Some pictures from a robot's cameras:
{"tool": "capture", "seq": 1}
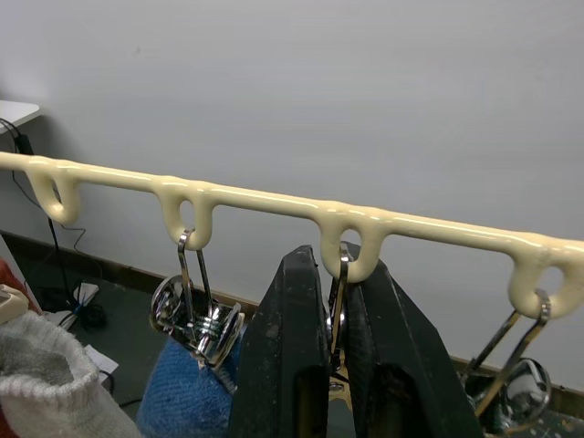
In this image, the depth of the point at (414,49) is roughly 52.7 cm.
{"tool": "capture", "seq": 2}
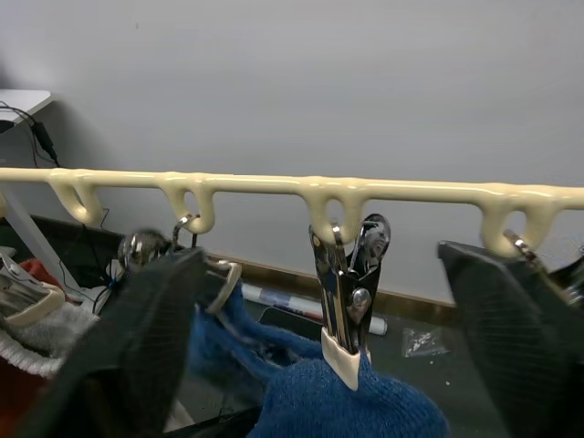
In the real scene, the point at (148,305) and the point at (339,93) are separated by 59.9 cm, point to point.
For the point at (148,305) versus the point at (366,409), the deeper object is the point at (366,409).
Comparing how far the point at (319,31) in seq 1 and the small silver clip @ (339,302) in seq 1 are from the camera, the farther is the point at (319,31) in seq 1.
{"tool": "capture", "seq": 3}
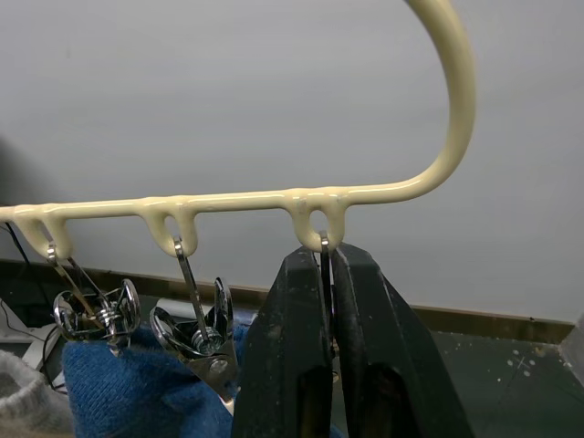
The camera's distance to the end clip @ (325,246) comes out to 9.1 cm.
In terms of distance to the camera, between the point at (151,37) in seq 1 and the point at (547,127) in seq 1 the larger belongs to the point at (151,37) in seq 1.
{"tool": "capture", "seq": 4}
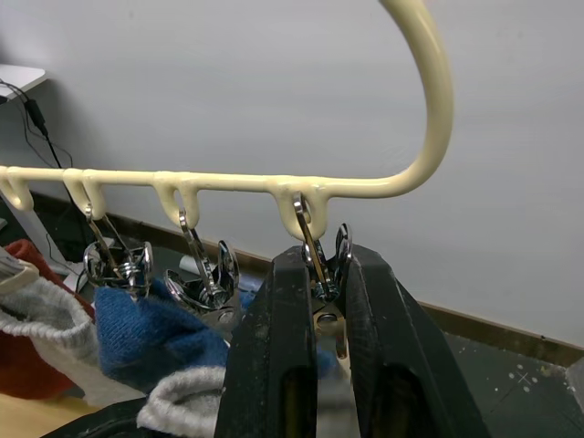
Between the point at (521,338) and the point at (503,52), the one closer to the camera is the point at (503,52).
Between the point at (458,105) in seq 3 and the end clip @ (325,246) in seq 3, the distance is 4.4 cm.
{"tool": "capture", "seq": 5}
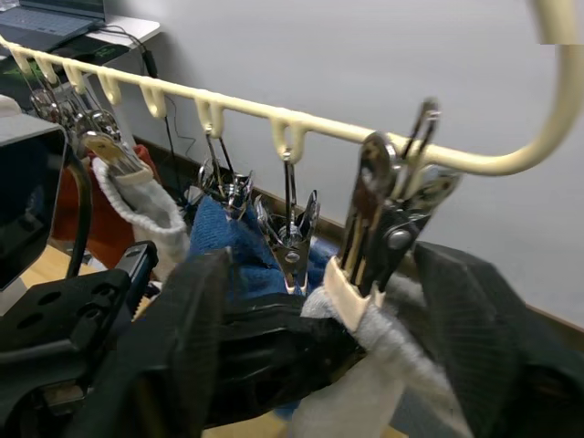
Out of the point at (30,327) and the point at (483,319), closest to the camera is the point at (483,319).
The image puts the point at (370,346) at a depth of 9.8 cm.
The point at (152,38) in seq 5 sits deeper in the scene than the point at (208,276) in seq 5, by 84.5 cm.
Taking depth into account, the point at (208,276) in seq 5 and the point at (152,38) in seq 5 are 103.3 cm apart.
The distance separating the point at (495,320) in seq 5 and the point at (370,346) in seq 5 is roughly 3.9 cm.
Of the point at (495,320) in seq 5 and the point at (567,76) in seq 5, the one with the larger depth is the point at (567,76) in seq 5.
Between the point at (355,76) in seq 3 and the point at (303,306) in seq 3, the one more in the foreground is the point at (303,306) in seq 3.
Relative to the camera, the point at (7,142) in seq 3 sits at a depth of 81.5 cm.
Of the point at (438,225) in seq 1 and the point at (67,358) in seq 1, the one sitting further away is the point at (67,358) in seq 1.
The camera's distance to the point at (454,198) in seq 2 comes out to 9.8 cm.
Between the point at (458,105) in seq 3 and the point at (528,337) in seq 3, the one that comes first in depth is the point at (458,105) in seq 3.
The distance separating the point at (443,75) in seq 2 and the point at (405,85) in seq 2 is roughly 5.7 cm.
